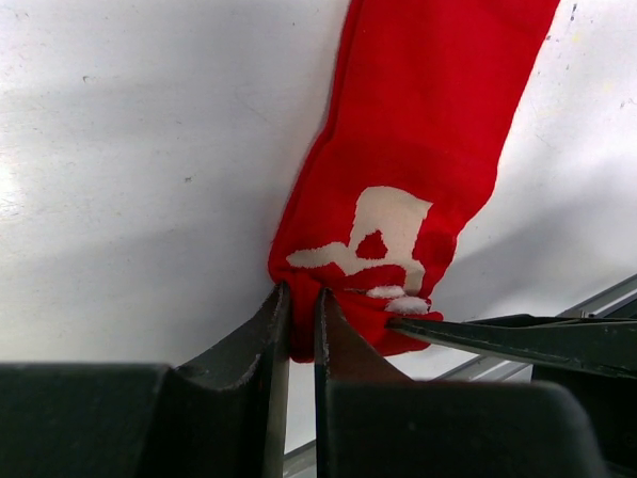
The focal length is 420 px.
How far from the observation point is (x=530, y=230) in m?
0.223

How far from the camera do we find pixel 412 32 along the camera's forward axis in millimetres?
136

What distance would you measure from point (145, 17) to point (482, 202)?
14.3 centimetres

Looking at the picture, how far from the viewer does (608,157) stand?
23.3 cm

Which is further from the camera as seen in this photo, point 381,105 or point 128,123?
point 381,105

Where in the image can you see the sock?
[300, 320]

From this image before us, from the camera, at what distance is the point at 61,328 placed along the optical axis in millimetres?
121

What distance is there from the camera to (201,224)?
5.10 inches

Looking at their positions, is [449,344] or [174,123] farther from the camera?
[449,344]

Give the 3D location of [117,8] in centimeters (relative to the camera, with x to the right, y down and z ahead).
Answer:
(-4.7, -5.4, 9.8)

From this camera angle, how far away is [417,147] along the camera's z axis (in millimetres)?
152

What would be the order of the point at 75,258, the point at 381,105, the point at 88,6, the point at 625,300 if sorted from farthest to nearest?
the point at 625,300, the point at 381,105, the point at 75,258, the point at 88,6

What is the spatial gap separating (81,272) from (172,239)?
0.086 feet

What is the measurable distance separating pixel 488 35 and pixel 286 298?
0.391 ft

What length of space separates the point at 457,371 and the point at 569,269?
0.330 feet

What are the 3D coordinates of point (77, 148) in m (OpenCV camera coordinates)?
(-0.061, -0.023, 0.105)

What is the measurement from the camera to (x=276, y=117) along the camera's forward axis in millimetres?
128

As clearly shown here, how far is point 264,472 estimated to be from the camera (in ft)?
0.225
